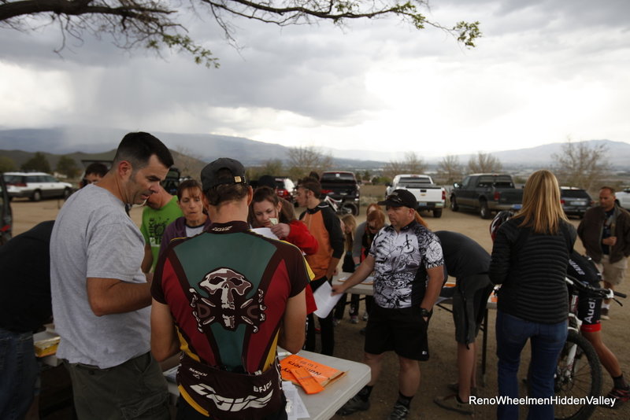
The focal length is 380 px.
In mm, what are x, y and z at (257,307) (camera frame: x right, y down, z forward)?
(-210, 353, 1382)

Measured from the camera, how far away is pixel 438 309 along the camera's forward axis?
6.15 meters

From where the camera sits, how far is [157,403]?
6.08 feet

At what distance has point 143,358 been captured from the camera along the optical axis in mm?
1866

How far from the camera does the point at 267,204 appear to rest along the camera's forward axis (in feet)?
10.1

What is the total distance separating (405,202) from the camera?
10.3 feet

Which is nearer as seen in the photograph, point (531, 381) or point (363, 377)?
point (363, 377)

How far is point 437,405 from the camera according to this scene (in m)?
3.58

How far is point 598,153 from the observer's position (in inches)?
1109

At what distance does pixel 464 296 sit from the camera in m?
3.44

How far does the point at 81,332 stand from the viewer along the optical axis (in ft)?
5.72

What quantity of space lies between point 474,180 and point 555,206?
16540 mm

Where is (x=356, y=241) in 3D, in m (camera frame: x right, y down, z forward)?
(0.54, 0.42, 4.98)

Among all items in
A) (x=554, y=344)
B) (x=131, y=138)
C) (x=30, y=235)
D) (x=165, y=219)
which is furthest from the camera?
(x=165, y=219)

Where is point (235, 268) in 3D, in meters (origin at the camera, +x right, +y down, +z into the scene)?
(-0.28, 0.21, 1.37)

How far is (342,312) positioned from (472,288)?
8.46ft

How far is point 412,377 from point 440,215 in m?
15.2

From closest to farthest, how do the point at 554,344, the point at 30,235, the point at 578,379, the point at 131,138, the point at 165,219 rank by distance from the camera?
the point at 131,138, the point at 30,235, the point at 554,344, the point at 578,379, the point at 165,219

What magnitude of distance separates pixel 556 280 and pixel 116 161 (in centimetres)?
286

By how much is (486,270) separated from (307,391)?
213cm

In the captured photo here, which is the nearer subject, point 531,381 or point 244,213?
point 244,213

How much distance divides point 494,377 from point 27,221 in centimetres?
1765
